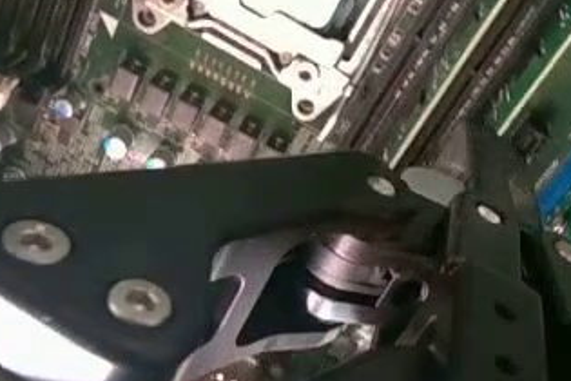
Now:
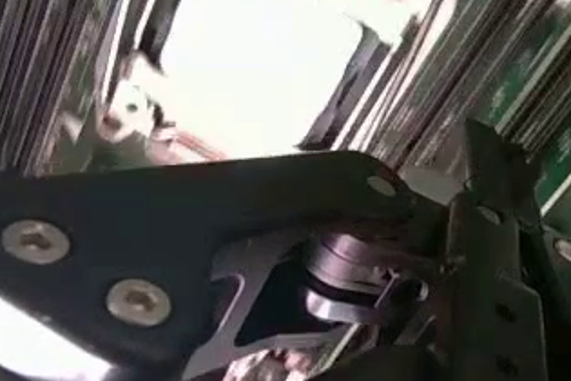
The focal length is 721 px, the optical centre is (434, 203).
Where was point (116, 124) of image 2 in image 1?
[152, 17]
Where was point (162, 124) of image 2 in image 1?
[195, 15]
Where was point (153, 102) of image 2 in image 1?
out of view
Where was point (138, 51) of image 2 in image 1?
out of view
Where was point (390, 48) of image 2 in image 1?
out of view
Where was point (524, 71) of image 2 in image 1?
out of view
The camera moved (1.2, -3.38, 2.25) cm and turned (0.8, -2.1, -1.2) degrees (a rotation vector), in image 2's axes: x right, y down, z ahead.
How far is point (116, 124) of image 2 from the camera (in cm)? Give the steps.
Match in image 1: (152, 17)
Lens distortion: small
With the camera's turn undone = (152, 17) rotated by (-0.8, 2.1, 1.2) degrees = (187, 25)
Disparity in y = 25 - 124 = -99 px
Pixels from centre = 25 - 203 = -178 px
Depth = (focal length × move down - pixels from centre × move ahead) / disparity = (721 × (-3.38) - (-178) × 2.25) / (-99) = (-2436.98 - (-400.5)) / (-99) = -2036.48 / (-99) = 20.6 cm
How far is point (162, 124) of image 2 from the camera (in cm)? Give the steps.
Match in image 1: (195, 15)
Lens distortion: small
With the camera's turn undone = (195, 15) rotated by (-0.8, 2.1, 1.2) degrees = (229, 23)
Disparity in y = 23 - 124 = -101 px
Pixels from centre = 23 - 203 = -180 px
Depth = (focal length × move down - pixels from centre × move ahead) / disparity = (721 × (-3.38) - (-180) × 2.25) / (-101) = (-2436.98 - (-405)) / (-101) = -2031.98 / (-101) = 20.1 cm
